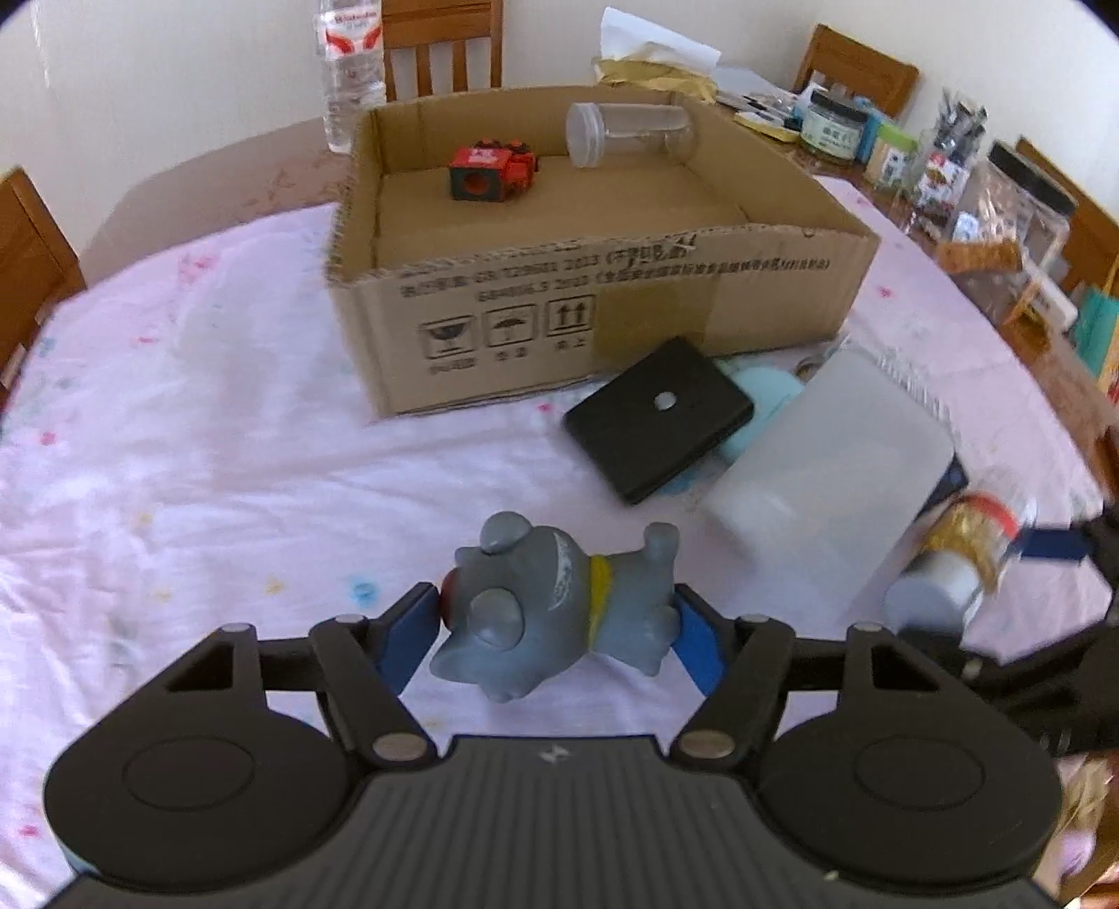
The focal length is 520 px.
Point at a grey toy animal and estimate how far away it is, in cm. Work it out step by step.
Location: (526, 600)
Edges: (440, 602), (679, 620)
Size in pixels = √((679 − 440)² + (620 − 602)²) = 240 px
Actual size ≈ 6.2 cm
Depth = focal length × actual size ÷ size in pixels = 520 × 6.2 ÷ 240 = 13.4 cm
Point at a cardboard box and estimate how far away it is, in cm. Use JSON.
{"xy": [728, 250], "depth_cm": 18.9}
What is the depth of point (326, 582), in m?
0.180
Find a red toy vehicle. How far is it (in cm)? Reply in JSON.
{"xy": [487, 172], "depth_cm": 28.9}
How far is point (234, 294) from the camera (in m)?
0.272
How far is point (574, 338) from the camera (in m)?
0.210
